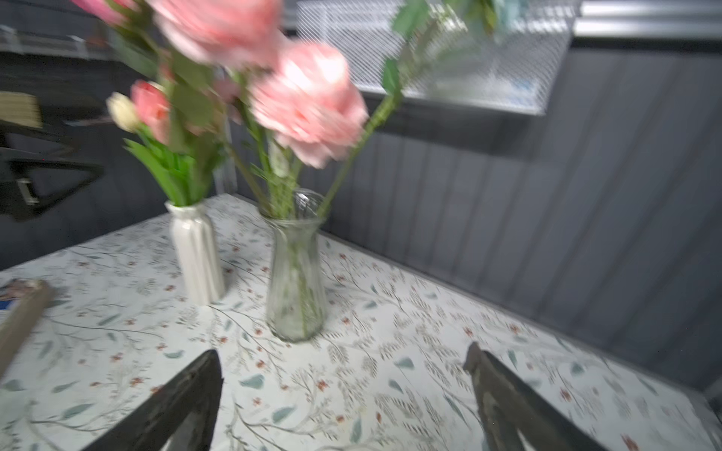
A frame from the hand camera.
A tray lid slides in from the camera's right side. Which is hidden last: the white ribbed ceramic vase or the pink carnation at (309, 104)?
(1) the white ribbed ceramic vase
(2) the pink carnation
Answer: (1) the white ribbed ceramic vase
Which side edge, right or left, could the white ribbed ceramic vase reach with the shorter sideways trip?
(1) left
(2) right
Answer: (1) left
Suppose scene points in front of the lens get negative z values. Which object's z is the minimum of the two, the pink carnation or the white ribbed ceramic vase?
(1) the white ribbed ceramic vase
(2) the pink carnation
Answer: (1) the white ribbed ceramic vase
